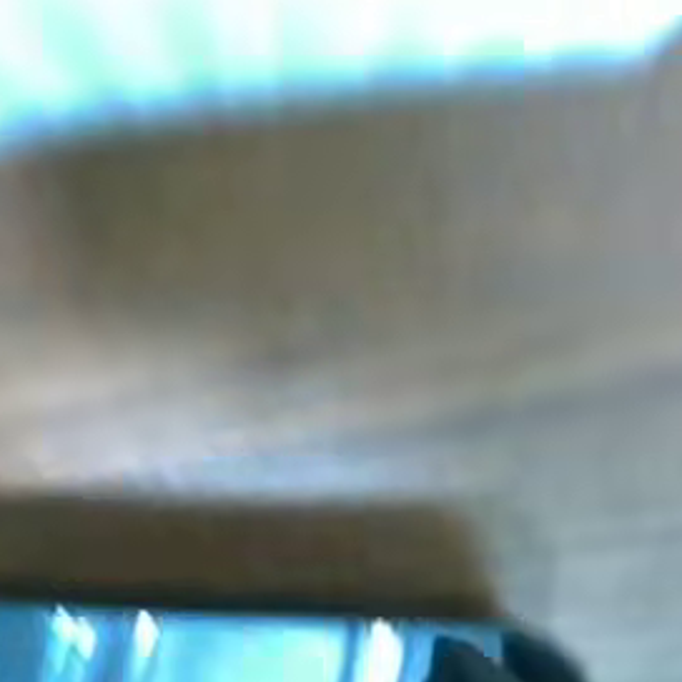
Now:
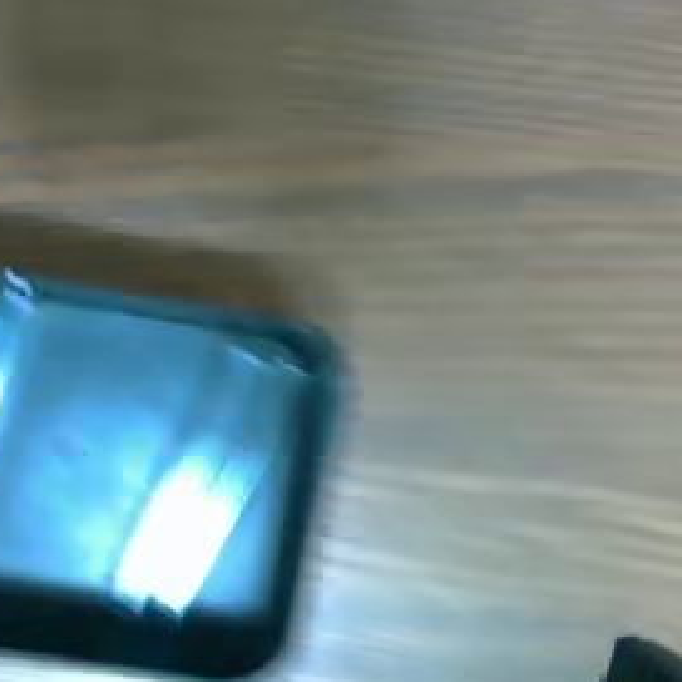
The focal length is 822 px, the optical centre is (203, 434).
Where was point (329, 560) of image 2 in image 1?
out of view
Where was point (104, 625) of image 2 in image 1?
out of view
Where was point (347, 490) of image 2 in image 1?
out of view
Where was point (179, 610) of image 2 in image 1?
out of view
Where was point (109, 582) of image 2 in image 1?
out of view
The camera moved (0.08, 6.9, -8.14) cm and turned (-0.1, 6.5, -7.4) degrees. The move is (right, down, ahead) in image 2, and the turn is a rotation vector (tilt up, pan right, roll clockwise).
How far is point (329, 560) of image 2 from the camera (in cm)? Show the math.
In image 1: out of view, so can't triangulate
Estimated depth ≈ 31.4 cm
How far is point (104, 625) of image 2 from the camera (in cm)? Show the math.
In image 1: out of view, so can't triangulate
Estimated depth ≈ 31.6 cm
